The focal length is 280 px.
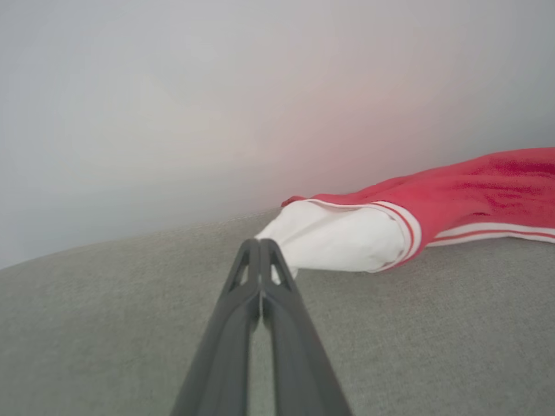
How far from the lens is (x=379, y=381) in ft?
0.619

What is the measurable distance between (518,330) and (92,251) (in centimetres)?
35.7

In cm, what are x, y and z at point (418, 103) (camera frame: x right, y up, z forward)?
(16.7, 12.4, 33.7)

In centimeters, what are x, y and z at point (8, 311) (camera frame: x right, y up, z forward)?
(-22.5, -8.8, 22.0)

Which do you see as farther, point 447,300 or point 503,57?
point 503,57

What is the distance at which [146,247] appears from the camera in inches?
10.22

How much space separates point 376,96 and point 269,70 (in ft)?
0.414

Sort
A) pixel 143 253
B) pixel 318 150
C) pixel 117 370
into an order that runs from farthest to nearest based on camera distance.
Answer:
pixel 318 150 → pixel 143 253 → pixel 117 370

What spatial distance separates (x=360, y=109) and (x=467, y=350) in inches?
9.85

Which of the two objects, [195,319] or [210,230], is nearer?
[195,319]

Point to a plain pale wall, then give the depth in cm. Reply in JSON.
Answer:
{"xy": [126, 115], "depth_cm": 27.5}

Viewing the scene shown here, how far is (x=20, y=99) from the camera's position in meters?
0.258

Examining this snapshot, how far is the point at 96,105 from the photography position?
0.879ft

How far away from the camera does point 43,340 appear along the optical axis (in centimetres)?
20.5

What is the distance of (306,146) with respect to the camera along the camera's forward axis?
35.6 centimetres

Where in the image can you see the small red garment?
(501, 185)

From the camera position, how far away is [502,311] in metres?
0.216

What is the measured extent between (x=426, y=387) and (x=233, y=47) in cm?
31.7

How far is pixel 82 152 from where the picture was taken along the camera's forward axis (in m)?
0.297
